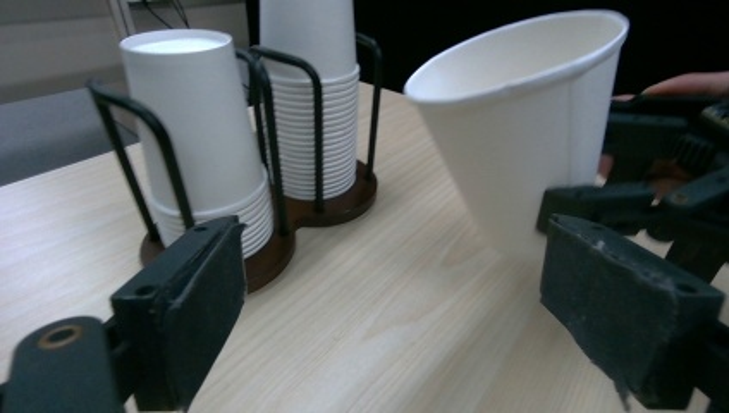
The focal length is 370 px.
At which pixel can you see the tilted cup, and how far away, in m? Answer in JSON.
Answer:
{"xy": [525, 129], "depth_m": 0.133}

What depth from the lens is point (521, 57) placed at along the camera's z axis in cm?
17.2

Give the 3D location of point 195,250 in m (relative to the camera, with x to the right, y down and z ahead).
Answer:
(-0.034, 0.009, 0.076)

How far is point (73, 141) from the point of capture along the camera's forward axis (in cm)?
173.8

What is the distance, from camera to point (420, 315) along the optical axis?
0.237 m

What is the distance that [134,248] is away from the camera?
0.901 feet

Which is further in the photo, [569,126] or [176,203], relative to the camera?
[176,203]

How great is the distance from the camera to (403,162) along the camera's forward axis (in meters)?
0.391

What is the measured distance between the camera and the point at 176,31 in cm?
21.2

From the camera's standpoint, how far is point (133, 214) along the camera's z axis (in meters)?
0.307

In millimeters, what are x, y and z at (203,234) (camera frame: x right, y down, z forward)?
(-35, 6, 82)

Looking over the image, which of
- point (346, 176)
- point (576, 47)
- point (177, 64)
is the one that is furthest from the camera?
point (346, 176)

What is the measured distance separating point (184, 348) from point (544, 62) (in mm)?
175

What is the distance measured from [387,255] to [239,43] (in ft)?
5.850

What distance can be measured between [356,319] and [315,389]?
50 mm

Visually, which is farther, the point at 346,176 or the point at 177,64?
the point at 346,176

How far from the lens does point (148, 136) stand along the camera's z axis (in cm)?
19.7
